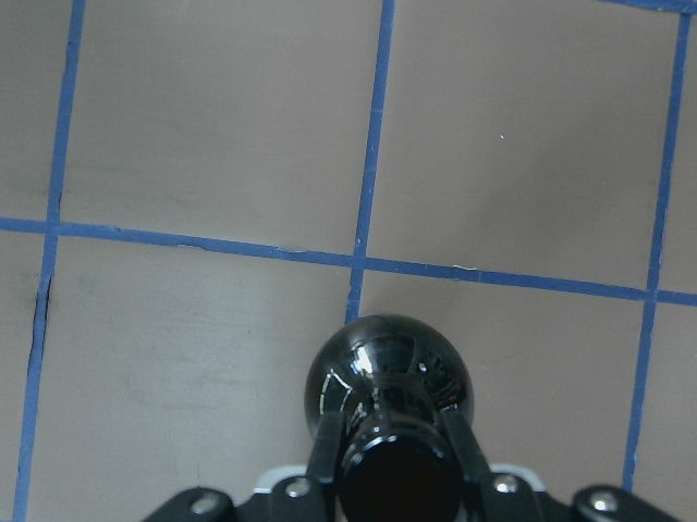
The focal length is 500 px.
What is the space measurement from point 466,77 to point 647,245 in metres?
0.202

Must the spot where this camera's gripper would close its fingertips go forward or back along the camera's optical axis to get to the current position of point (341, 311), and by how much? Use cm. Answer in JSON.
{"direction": "forward", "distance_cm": 24.2}

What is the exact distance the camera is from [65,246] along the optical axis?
394mm

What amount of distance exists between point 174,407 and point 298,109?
0.840ft

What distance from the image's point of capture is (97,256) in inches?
15.54

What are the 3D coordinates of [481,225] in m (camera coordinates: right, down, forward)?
(0.104, -0.028, 0.407)

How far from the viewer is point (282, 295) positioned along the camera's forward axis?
1.315ft

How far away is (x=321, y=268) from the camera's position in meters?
0.402

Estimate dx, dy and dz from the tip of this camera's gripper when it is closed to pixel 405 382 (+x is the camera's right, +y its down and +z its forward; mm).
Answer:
(7, -14, 22)

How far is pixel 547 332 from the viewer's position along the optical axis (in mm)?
410

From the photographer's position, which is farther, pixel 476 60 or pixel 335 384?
pixel 476 60

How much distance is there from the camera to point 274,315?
1.315 feet

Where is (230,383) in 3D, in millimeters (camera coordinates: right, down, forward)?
(-98, 98, 400)

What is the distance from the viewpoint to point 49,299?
394mm

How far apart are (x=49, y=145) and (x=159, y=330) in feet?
0.552

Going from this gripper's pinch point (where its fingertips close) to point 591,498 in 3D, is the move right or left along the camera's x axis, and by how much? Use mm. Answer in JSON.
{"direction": "right", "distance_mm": 39}

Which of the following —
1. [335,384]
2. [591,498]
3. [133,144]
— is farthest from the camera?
[133,144]

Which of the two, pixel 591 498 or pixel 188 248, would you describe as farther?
pixel 188 248

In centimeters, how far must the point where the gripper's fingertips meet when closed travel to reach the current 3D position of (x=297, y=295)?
24.9

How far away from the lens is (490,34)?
16.00 inches

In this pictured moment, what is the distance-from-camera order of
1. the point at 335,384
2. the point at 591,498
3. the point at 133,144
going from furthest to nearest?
1. the point at 133,144
2. the point at 335,384
3. the point at 591,498

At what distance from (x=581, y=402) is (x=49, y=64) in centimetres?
50.3

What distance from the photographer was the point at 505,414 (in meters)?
0.409

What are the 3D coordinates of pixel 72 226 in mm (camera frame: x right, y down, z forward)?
(-220, -26, 394)

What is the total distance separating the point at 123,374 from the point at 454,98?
343 millimetres

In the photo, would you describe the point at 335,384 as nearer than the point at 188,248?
Yes

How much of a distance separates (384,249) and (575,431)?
216 mm
